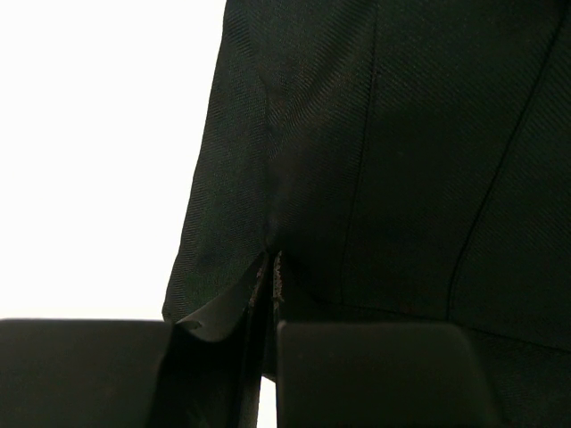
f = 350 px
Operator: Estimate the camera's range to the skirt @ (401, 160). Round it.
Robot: The skirt @ (401, 160) sits about 0.11 meters away.
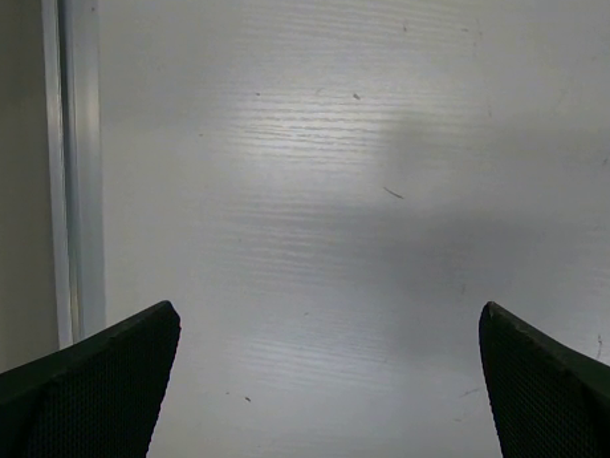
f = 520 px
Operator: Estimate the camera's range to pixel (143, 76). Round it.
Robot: Pixel (143, 76) sits about 0.31 meters away.
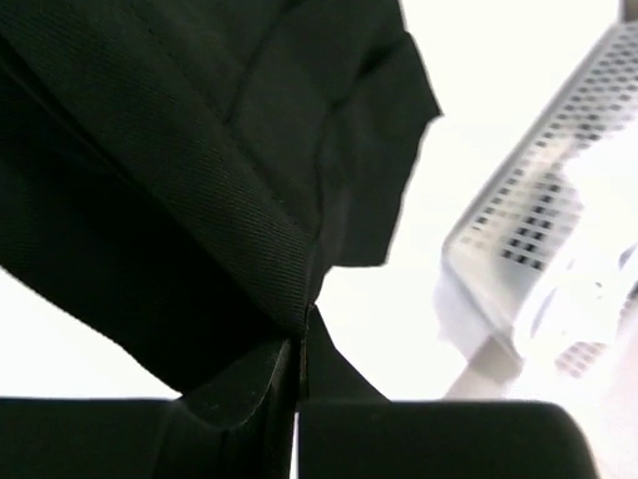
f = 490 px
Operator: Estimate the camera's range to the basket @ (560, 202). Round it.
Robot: The basket @ (560, 202) sits about 0.35 meters away.
